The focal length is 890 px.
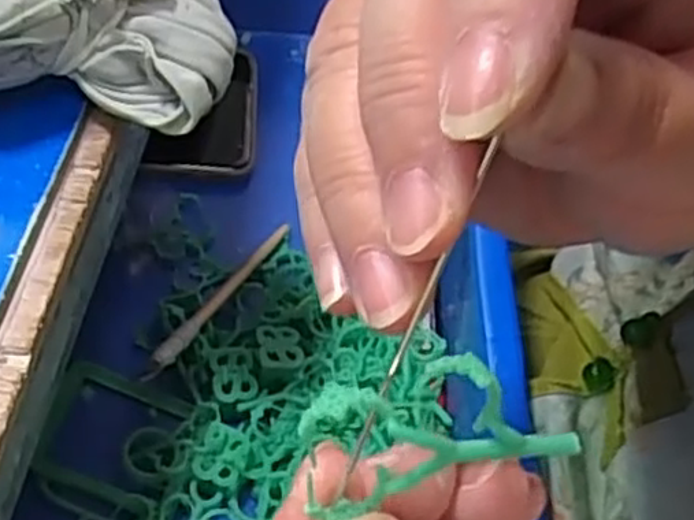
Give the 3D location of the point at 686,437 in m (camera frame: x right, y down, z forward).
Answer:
(0.102, 0.055, 0.291)

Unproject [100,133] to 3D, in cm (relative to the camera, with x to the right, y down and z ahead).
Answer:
(-7.0, -3.6, 24.9)

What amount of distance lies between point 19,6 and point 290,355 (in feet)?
0.602

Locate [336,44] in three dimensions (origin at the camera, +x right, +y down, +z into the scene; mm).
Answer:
(-2, -34, 145)

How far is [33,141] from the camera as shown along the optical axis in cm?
24.0

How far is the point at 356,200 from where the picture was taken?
13.5 cm

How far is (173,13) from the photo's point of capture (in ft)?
0.778

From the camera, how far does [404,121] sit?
4.88 inches

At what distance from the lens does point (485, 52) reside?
0.113 metres

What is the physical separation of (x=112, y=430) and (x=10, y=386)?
14.2 centimetres

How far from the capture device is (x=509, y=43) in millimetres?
112

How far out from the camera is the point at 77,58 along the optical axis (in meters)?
0.236

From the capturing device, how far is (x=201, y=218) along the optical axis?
0.402m

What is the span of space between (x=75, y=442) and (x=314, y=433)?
93mm

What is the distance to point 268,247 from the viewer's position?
39.7 centimetres
